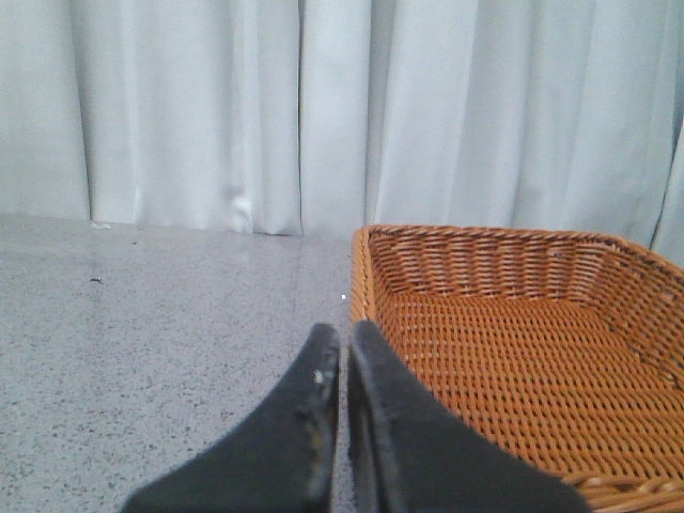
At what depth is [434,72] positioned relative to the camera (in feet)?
1.985

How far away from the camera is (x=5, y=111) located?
655mm

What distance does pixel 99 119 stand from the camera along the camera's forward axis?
0.675 m

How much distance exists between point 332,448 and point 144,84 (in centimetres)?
65.8

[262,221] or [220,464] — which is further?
[262,221]

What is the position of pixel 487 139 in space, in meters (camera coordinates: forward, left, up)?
(0.626, -0.172, 0.113)

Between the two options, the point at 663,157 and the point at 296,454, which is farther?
the point at 663,157

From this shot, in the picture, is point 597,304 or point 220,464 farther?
point 597,304

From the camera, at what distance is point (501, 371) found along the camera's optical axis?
13.43 inches

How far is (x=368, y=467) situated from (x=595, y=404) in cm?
27.2

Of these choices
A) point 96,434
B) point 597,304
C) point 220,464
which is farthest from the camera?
point 597,304

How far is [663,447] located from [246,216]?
516 millimetres

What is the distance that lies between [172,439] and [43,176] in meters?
0.533

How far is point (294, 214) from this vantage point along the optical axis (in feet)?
2.186

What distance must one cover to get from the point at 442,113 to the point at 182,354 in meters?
0.407

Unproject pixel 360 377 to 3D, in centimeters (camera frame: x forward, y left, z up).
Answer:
(9.4, -0.3, -2.5)

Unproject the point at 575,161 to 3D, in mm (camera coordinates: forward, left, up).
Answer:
(615, -270, 85)

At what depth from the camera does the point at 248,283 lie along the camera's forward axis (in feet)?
1.657

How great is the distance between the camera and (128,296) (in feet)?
1.505

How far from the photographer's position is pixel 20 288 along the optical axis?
0.463 m

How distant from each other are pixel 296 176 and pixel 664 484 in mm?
535

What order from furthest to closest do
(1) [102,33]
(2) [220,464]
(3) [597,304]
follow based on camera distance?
(1) [102,33] > (3) [597,304] > (2) [220,464]

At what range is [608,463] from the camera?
258 millimetres
